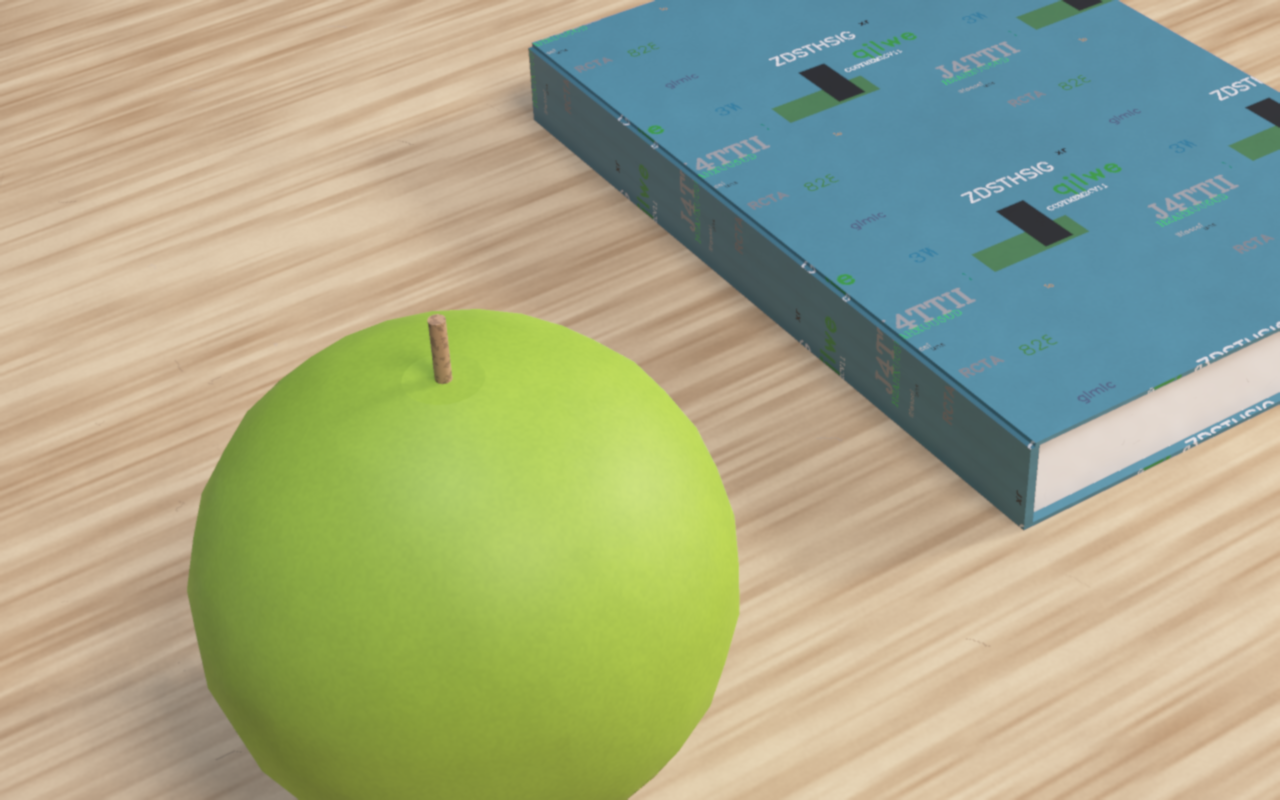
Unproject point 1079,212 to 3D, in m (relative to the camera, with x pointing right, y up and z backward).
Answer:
(0.085, 0.036, -0.438)

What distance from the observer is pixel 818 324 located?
432 millimetres

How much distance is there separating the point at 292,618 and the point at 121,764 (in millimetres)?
75

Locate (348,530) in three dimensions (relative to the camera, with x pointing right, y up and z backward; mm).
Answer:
(-39, -17, -300)

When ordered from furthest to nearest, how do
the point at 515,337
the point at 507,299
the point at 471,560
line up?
1. the point at 507,299
2. the point at 515,337
3. the point at 471,560

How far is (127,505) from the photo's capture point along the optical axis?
0.411 meters

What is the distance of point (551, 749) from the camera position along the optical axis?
30.5 cm

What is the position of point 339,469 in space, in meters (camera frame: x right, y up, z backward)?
(-0.041, -0.009, -0.305)

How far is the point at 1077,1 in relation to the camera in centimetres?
50.4

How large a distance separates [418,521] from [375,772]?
3.6 cm

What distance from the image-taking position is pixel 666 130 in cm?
46.8

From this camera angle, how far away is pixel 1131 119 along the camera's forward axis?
1.523 feet

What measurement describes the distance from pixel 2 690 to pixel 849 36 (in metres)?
0.233

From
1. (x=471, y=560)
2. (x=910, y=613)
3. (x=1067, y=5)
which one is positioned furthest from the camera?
(x=1067, y=5)

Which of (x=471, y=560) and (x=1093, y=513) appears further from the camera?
(x=1093, y=513)

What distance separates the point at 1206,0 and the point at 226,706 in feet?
1.072

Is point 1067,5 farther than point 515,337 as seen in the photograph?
Yes

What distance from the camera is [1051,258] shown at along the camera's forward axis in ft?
1.400

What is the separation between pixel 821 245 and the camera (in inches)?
17.04

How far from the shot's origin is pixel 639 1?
0.553 meters

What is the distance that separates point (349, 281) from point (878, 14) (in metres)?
0.134

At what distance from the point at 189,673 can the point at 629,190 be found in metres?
0.157

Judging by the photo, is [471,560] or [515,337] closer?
[471,560]
